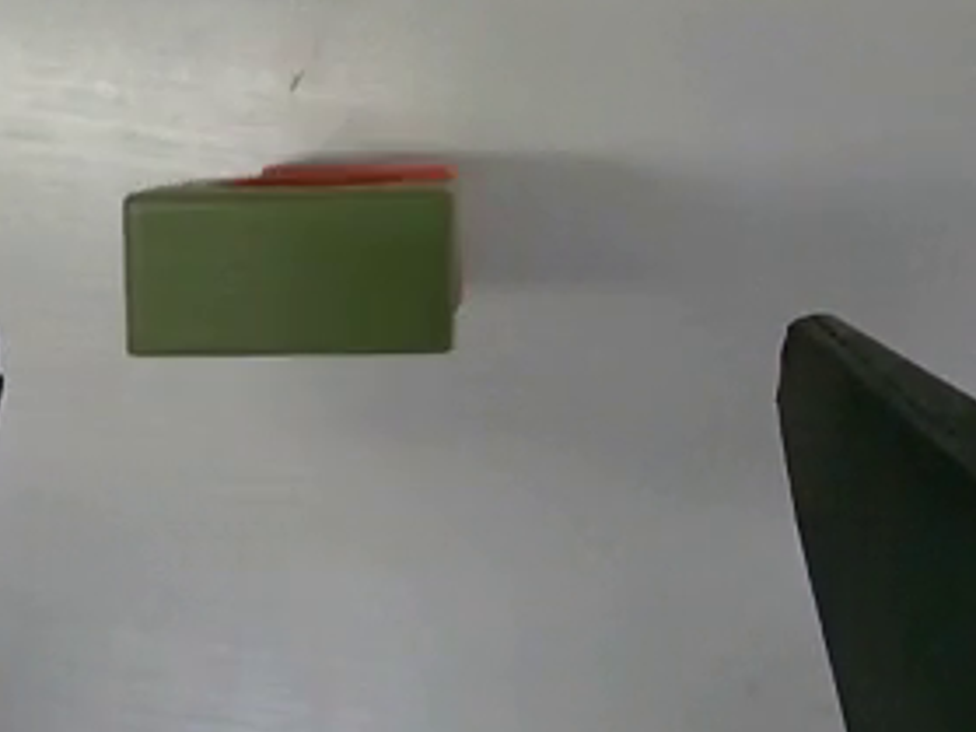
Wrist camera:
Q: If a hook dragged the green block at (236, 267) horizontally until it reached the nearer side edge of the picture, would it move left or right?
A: left
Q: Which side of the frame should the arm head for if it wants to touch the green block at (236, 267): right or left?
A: left
